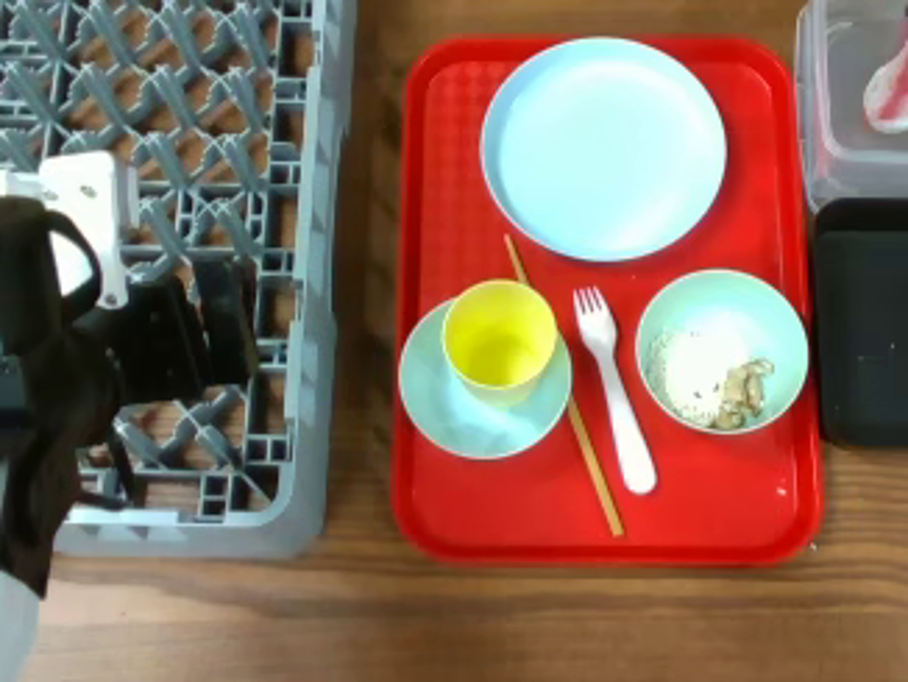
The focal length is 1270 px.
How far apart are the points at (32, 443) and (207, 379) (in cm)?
15.5
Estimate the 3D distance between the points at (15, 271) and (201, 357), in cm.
14.2
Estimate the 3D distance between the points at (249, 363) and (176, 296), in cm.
5.5
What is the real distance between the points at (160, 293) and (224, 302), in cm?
3.6
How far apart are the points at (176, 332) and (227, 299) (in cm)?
3.3
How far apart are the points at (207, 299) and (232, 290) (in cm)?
1.5
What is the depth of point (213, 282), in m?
0.660
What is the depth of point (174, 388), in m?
0.655
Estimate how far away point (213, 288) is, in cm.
66.1
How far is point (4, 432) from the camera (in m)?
0.499
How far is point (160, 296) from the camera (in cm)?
63.7
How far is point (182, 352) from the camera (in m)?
0.647
